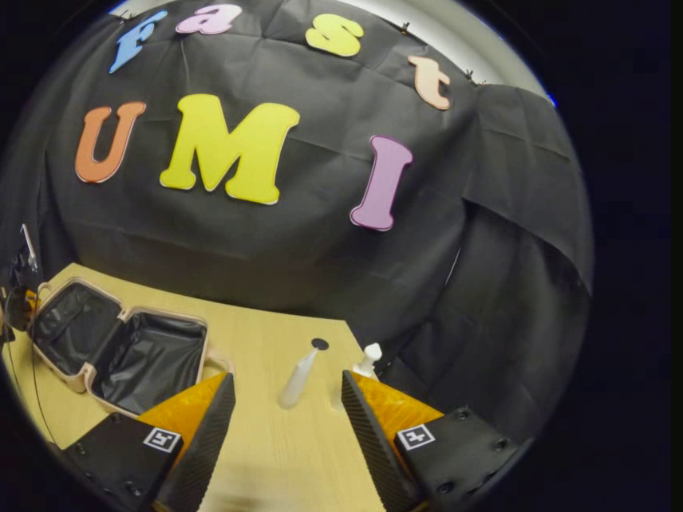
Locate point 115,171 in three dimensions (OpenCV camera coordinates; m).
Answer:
(-0.689, -0.347, 0.568)

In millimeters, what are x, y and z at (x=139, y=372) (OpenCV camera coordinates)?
(-413, 274, 375)

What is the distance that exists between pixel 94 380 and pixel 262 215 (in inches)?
25.57

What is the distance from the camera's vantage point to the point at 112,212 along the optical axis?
0.60 meters

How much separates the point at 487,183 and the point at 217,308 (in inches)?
46.52

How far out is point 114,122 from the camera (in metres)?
0.51

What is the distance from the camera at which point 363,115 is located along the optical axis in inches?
28.90

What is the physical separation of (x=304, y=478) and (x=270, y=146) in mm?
908

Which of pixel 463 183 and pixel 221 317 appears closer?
pixel 221 317

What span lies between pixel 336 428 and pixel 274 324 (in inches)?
17.10

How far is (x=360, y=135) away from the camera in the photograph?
0.74m

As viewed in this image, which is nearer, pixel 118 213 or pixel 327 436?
pixel 327 436

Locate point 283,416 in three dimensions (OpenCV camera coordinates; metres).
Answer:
(-0.102, 0.379, 0.443)

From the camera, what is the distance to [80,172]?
51.3 cm

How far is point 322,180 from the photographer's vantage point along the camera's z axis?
740mm

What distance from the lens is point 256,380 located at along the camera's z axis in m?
0.52

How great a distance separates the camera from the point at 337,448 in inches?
15.59

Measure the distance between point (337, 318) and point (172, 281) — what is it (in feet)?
1.99

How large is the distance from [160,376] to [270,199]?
1.979 feet

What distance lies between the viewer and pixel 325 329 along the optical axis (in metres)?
0.85

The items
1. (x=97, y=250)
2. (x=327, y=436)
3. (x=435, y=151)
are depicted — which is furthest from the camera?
(x=435, y=151)

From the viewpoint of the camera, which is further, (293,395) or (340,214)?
(340,214)

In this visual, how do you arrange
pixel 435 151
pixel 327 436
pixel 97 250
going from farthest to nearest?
pixel 435 151, pixel 97 250, pixel 327 436
